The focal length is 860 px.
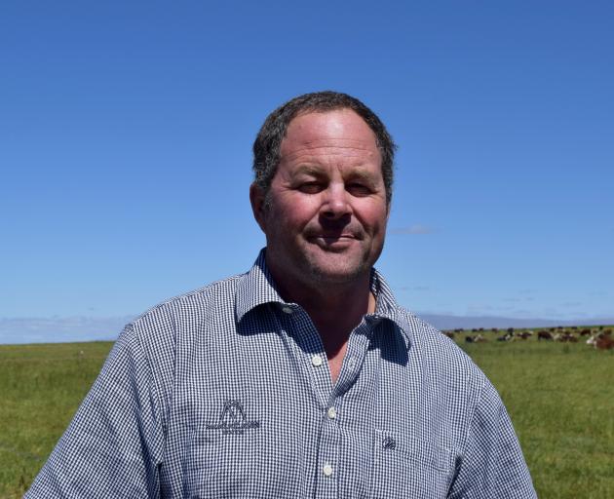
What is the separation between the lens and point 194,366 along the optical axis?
2.90 meters

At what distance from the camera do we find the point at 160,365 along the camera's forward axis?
2.88 metres

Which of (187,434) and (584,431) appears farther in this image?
(584,431)

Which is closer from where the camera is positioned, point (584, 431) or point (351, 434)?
point (351, 434)

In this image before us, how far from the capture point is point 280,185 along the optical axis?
3037 millimetres

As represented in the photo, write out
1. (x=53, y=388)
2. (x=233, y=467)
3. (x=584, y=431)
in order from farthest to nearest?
(x=53, y=388) → (x=584, y=431) → (x=233, y=467)

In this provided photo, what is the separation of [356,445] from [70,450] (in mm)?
947

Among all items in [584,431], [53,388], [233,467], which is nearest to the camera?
[233,467]

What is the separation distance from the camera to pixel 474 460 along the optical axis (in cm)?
322

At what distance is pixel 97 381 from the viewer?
2.90 m

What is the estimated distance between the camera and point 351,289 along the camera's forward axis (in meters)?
3.08

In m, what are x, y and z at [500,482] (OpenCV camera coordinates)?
(0.73, 0.87, 3.24)

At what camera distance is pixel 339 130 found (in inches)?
120

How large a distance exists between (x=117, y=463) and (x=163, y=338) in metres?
0.43

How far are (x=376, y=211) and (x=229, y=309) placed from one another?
0.63m

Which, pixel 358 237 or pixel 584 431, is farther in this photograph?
pixel 584 431

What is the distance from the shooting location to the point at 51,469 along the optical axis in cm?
288

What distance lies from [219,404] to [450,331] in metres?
70.3

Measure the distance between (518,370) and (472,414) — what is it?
2795 cm

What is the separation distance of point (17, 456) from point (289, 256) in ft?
37.1

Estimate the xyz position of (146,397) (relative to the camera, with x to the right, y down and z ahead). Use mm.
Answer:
(-526, 485, 2834)

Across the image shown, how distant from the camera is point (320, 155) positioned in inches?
117

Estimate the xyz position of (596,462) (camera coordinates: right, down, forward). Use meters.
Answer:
(4.61, 3.38, 13.72)
